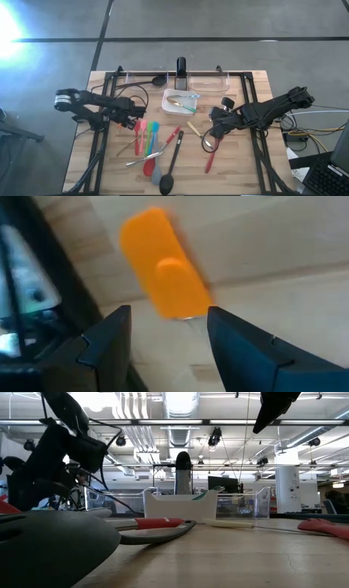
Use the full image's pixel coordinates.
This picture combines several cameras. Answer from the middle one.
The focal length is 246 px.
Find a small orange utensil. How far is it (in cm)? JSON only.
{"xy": [164, 282], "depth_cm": 12.5}
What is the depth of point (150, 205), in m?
0.11
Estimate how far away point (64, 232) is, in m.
0.14
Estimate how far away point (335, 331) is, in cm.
11.2
